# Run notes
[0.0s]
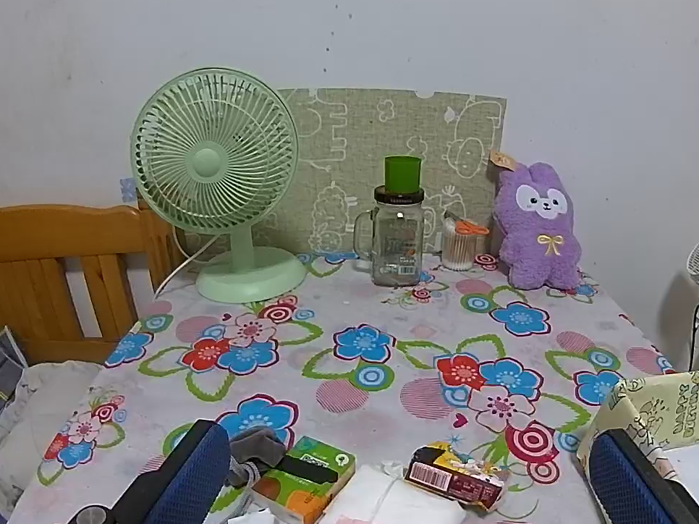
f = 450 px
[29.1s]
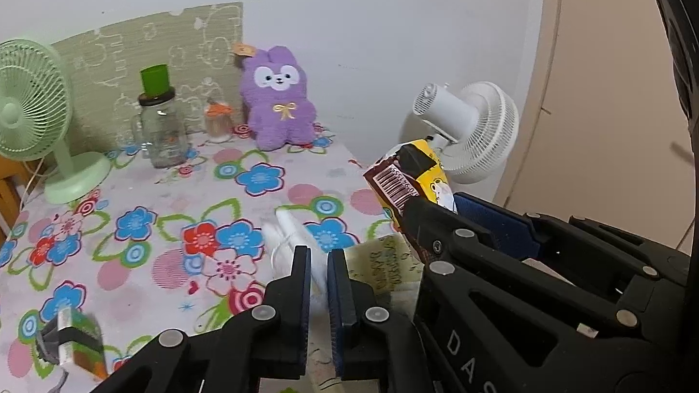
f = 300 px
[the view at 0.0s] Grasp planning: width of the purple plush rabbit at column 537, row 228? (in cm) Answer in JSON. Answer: {"estimate_cm": 13.9}
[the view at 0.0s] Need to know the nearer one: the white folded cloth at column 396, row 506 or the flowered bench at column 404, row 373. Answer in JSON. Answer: {"estimate": "white folded cloth"}
